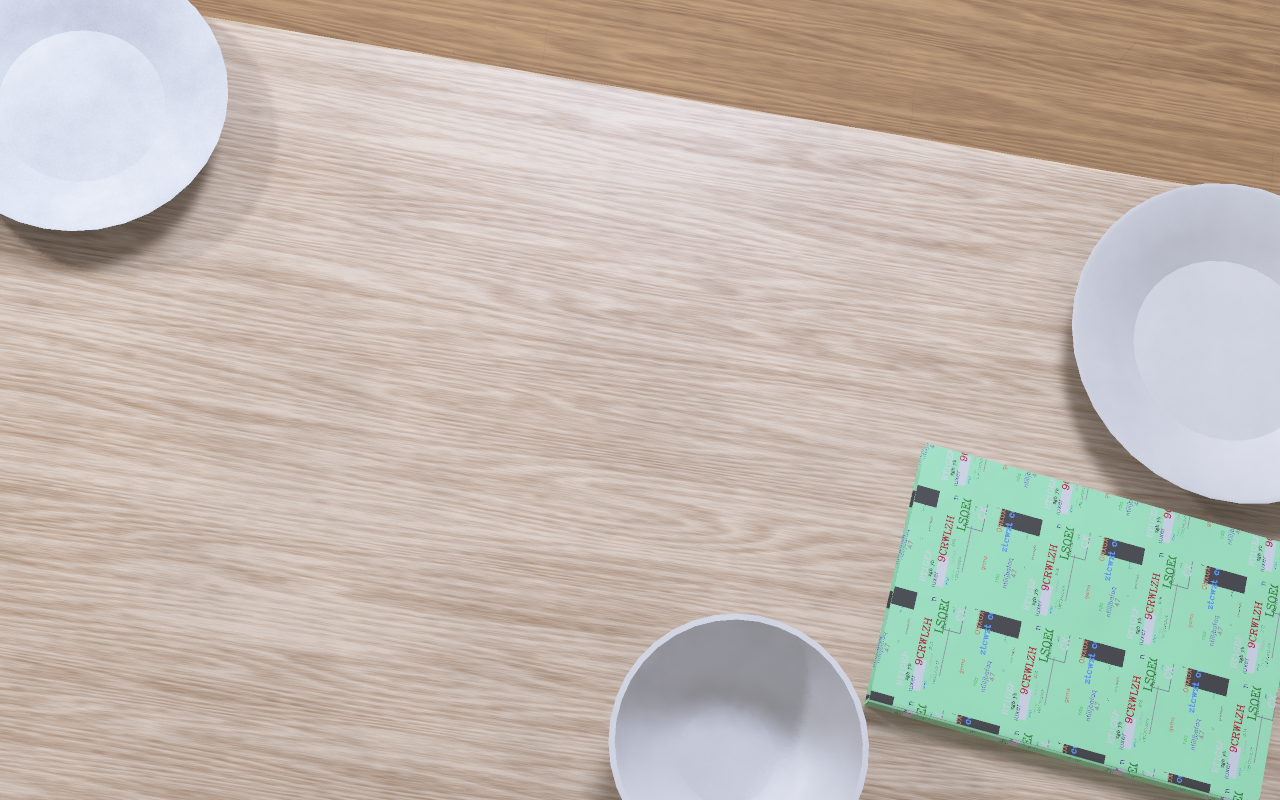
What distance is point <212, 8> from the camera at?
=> 193.7 cm
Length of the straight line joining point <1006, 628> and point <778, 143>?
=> 29.3 cm
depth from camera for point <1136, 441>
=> 121.2 cm
